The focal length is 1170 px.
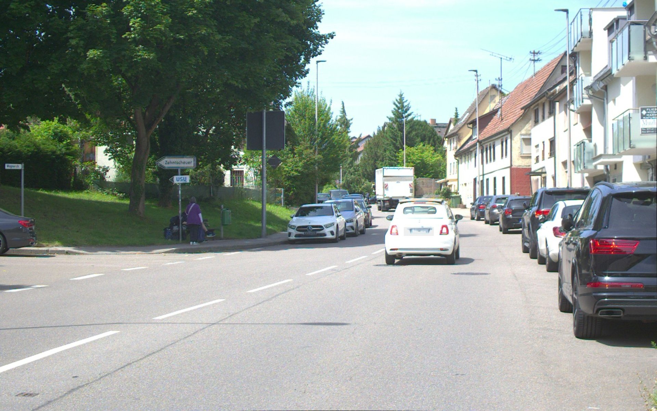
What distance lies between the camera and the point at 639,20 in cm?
4633

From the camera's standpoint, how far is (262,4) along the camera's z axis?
45494 mm

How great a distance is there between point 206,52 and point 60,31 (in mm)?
4722

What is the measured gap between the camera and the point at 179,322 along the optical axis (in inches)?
562

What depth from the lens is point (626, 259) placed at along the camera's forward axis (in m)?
11.8

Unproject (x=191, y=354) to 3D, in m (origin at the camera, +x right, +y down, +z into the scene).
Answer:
(-1.32, 1.48, 11.44)

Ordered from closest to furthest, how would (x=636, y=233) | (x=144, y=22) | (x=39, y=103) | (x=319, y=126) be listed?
1. (x=636, y=233)
2. (x=144, y=22)
3. (x=39, y=103)
4. (x=319, y=126)

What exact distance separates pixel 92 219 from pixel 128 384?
3119 centimetres

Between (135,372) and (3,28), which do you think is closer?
(135,372)

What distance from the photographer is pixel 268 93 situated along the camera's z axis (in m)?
41.3

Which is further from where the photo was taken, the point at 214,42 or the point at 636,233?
the point at 214,42

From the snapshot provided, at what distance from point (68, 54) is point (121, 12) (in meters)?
2.30

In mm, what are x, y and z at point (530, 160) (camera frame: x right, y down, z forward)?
(12977, -2590, 74592)

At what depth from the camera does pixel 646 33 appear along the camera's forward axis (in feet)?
122

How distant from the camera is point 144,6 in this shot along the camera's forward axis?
117 feet

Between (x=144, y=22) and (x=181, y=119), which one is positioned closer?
(x=144, y=22)

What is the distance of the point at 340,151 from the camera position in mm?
74697

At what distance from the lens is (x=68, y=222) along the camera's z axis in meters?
38.5

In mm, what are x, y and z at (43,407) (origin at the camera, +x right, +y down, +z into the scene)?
(-2069, 1492, 8570)

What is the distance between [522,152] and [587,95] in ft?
56.2

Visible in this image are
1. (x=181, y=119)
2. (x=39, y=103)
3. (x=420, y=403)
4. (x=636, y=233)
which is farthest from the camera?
(x=181, y=119)

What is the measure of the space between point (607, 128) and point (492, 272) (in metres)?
27.3

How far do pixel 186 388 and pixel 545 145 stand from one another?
65.3m
